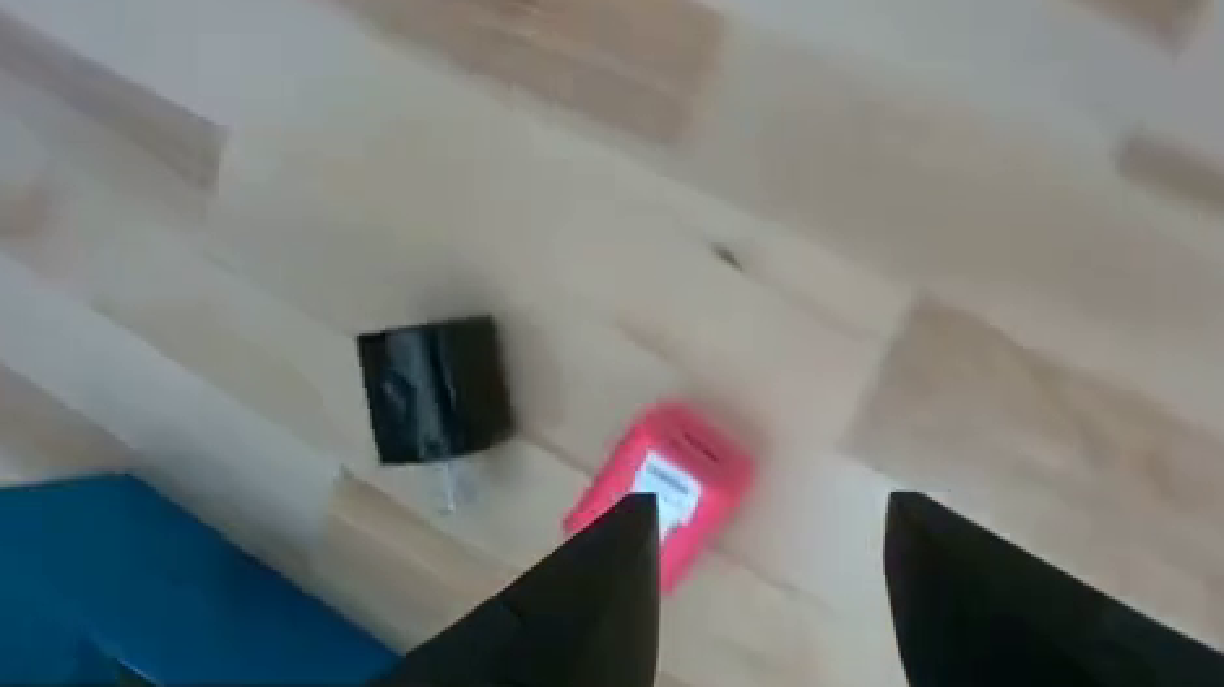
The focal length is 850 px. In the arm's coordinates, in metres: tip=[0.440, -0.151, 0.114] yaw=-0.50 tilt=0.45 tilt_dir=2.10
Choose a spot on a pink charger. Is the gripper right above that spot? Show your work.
Pink charger: pixel (678, 459)
Going straight down, the gripper lands at: (919, 409)
Gap right in the image ≈ -0.052 m
Gap up in the image ≈ -0.010 m
Image right, in the arm's axes = (cos(yaw), sin(yaw)) = (cos(-0.50), sin(-0.50)) = (0.878, -0.479)
Image up, in the arm's axes = (-sin(yaw), cos(yaw)) = (0.479, 0.878)
Move = gap right * image right + gap up * image up = -0.052 * (0.878, -0.479) + (-0.010) * (0.479, 0.878) = (-0.050, 0.016) m
Target = tip + move = (0.440, -0.151) + (-0.050, 0.016) = (0.390, -0.135) m
Length of the move = sqrt((-0.050)^2 + 0.016^2) = 0.052 m
Lined up (within 0.02 m)? 0.052 >= 0.02, so no
